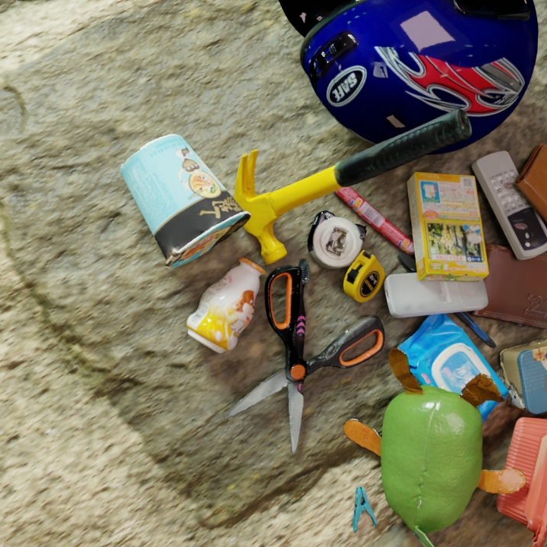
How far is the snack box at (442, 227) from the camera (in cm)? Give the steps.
Opposite edges: (439, 173), (454, 280)
Real size ≈ 13.8 cm
Size in pixels = √((454 - 439)² + (280 - 173)²) = 108 px
Focal length ≈ 700 px
Depth = focal length × real size / size in pixels = 700 × 13.8 / 108 = 89.4 cm
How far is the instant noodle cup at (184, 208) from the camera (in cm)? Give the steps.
Opposite edges: (141, 147), (213, 246)
Real size ≈ 13.6 cm
Size in pixels = √((213 - 141)² + (246 - 147)²) = 122 px
Depth = focal length × real size / size in pixels = 700 × 13.6 / 122 = 78.0 cm
